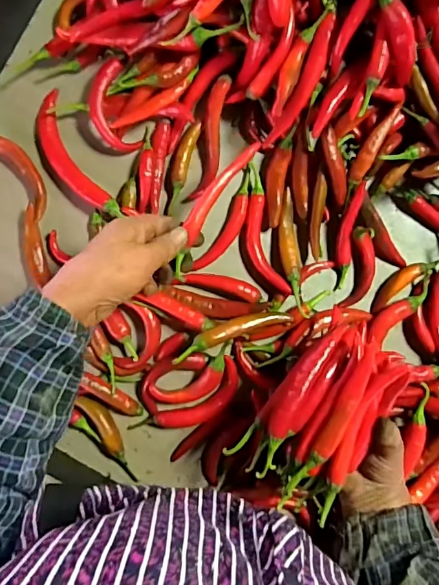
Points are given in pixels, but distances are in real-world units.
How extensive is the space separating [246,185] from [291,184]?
4.7cm

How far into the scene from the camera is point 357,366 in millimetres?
370

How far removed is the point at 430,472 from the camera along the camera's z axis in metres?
0.462

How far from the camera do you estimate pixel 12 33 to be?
1.500 ft

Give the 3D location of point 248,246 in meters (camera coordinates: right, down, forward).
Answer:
(0.030, -0.048, 0.463)

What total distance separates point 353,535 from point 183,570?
0.707 ft

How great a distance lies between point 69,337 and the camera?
12.85 inches

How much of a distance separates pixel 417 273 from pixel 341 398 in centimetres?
17.4

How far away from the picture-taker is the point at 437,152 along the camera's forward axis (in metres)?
0.419

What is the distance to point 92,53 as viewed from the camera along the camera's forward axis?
0.461 metres

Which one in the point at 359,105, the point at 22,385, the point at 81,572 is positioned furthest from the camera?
the point at 359,105

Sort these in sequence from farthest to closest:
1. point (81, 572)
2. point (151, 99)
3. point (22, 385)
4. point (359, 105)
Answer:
1. point (151, 99)
2. point (359, 105)
3. point (22, 385)
4. point (81, 572)

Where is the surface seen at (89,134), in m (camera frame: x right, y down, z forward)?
(-0.135, -0.166, 0.471)

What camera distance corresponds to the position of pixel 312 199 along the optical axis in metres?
0.452

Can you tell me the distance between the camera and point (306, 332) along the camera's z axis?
45.1 cm

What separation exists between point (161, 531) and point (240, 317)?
0.208 metres

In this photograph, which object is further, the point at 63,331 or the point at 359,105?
the point at 359,105

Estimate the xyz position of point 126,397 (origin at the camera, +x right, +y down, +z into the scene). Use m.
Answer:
(-0.093, 0.103, 0.478)

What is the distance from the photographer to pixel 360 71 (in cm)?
39.3

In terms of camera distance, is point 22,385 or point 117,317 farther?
point 117,317

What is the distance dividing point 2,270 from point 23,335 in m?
0.201

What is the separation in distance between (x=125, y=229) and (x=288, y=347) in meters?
0.198

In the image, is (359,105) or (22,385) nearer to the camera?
(22,385)
